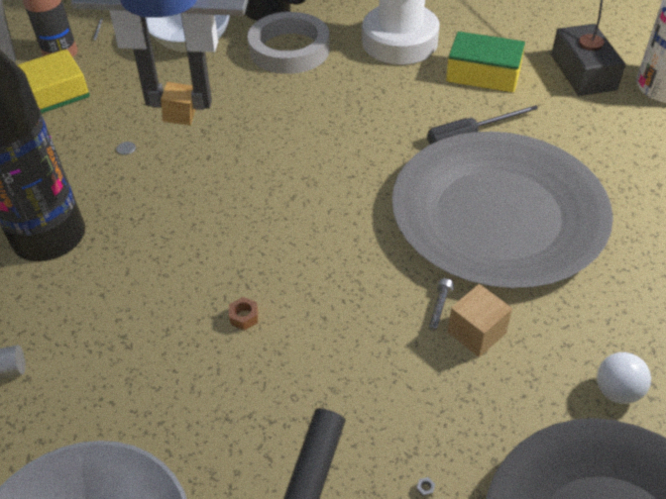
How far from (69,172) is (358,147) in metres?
0.325

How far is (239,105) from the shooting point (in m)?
0.929

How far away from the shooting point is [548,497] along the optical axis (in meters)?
0.592

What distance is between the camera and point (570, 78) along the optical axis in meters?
0.934

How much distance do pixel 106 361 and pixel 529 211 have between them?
44.5cm

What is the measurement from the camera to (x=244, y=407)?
2.154ft

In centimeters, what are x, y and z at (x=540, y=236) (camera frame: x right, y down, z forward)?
(21.0, -1.4, 77.1)

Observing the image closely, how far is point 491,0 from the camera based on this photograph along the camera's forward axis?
1069mm

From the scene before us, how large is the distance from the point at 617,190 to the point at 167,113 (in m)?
0.479

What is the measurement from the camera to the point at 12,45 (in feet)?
3.238

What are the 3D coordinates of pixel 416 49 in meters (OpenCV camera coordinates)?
(0.105, -0.251, 0.957)

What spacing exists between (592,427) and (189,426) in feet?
1.089

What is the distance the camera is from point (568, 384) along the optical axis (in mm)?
662

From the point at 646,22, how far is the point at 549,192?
1.240 feet

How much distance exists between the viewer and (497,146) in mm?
847

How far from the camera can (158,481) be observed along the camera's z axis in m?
0.582

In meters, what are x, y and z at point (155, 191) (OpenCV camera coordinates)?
(-0.194, -0.063, 0.834)
